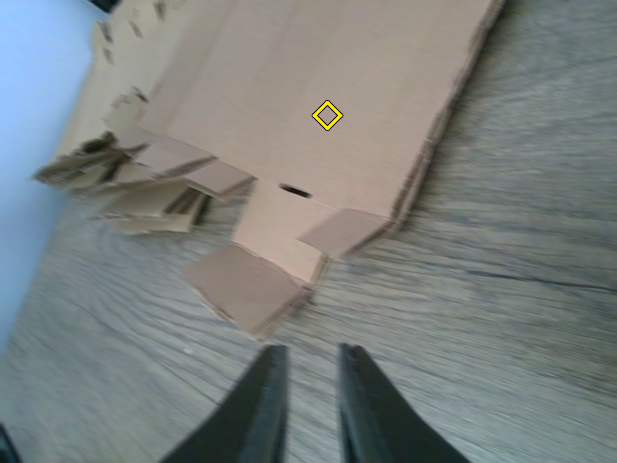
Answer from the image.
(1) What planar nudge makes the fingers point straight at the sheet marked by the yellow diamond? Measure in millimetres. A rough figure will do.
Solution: 11 mm right and 32 mm up.
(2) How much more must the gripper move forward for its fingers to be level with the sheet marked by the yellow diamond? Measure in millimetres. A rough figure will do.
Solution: About 216 mm.
